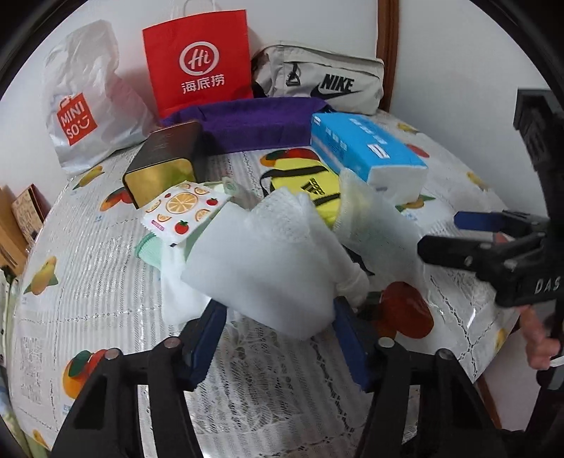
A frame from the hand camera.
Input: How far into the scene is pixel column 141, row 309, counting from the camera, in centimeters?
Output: approximately 14.4 centimeters
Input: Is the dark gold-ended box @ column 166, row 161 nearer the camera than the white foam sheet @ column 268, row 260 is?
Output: no
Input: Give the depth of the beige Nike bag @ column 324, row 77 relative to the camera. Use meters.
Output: approximately 0.383 meters
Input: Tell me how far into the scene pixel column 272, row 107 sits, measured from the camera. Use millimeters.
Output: approximately 416 millimeters
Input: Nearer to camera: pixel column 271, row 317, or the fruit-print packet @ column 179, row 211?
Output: pixel column 271, row 317
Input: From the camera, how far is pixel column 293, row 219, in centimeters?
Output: approximately 11.2 centimeters
